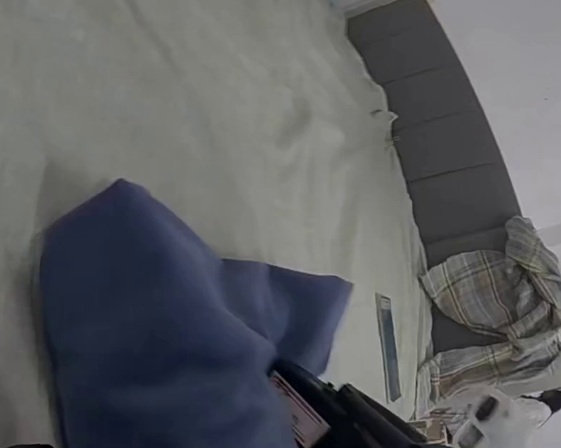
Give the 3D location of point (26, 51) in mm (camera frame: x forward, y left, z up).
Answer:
(130, 96, 71)

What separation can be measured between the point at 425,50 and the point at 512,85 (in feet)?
3.45

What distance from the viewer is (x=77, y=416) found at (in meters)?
0.11

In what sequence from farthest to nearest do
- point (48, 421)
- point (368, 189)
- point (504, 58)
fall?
point (504, 58), point (368, 189), point (48, 421)

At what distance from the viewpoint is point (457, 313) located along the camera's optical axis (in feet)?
2.63

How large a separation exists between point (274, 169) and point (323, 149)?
16.7 cm

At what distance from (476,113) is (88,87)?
1.01 meters

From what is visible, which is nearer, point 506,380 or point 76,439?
point 76,439

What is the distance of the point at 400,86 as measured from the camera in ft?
3.44

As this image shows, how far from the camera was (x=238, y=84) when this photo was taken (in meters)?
0.31

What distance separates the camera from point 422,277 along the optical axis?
0.82m

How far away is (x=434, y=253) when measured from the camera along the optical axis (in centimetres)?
88.2

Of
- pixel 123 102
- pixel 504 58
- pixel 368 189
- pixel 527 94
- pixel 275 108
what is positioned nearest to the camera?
pixel 123 102

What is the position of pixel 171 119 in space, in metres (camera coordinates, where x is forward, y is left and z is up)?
(0.214, 0.059, 0.059)

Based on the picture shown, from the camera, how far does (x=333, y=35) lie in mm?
836

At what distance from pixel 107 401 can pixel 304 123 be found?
1.198 feet

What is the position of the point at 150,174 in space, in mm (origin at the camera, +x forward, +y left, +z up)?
(187, 62, 24)

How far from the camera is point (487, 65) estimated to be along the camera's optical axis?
5.351 feet

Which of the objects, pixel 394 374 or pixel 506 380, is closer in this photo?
pixel 394 374

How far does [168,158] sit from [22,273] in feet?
0.35

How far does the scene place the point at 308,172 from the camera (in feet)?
1.31

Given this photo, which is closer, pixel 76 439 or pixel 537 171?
pixel 76 439

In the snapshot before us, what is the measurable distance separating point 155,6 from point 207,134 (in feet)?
0.29
